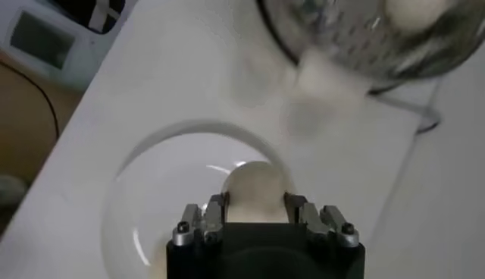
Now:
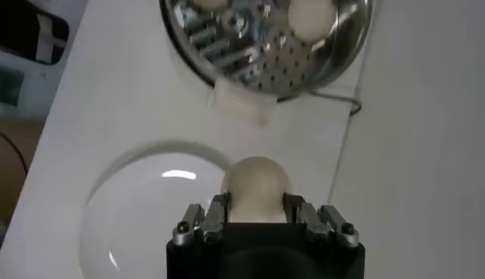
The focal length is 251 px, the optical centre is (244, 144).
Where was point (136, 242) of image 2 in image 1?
hidden
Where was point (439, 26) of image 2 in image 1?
out of view
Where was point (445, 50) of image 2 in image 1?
out of view
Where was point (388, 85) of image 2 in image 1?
out of view
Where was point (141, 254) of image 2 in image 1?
hidden
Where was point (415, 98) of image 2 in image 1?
out of view
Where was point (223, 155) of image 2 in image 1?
[290, 169]
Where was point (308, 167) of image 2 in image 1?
[388, 193]
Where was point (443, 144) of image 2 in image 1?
out of view
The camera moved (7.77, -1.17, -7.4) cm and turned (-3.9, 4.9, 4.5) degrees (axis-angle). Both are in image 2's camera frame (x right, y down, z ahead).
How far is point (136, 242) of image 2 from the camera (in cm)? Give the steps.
In image 1: hidden, so can't triangulate
Depth by eye ≈ 43.0 cm
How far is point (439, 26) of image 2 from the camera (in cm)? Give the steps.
In image 1: out of view, so can't triangulate
Depth by eye ≈ 46.0 cm
